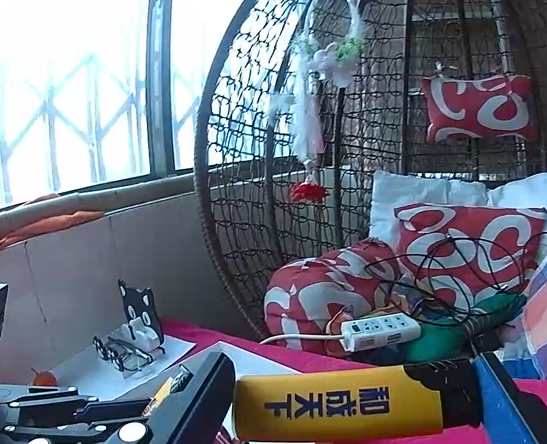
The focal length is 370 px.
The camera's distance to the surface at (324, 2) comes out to 75 cm.
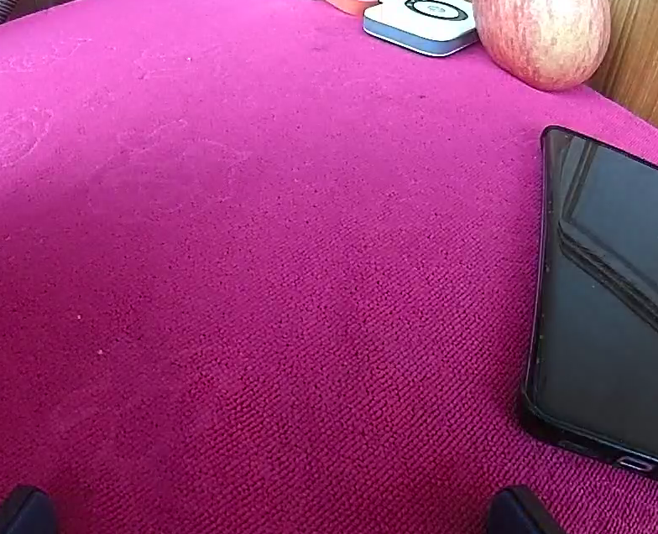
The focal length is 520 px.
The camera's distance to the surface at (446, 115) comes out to 24 cm.
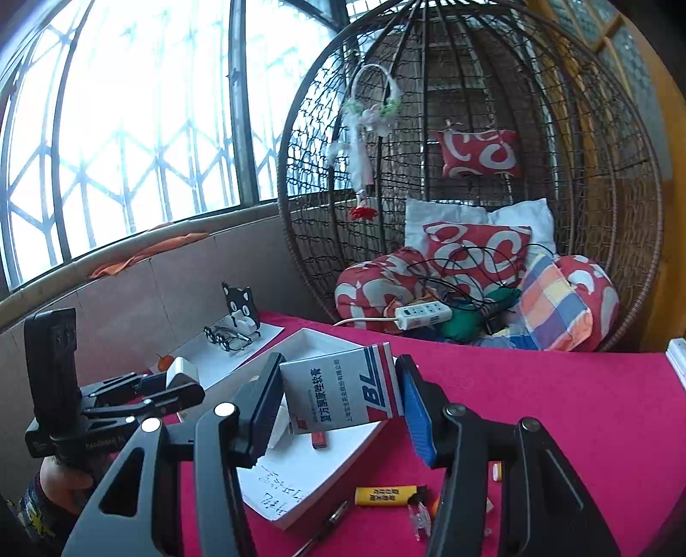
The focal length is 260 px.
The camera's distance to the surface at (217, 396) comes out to 39 cm.
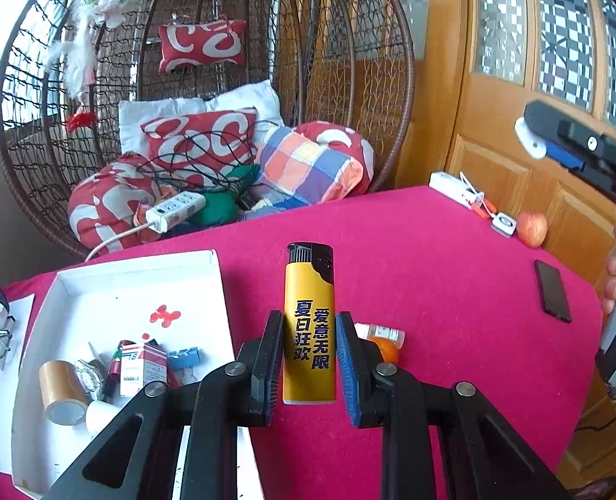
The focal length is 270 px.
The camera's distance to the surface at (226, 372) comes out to 8 cm.
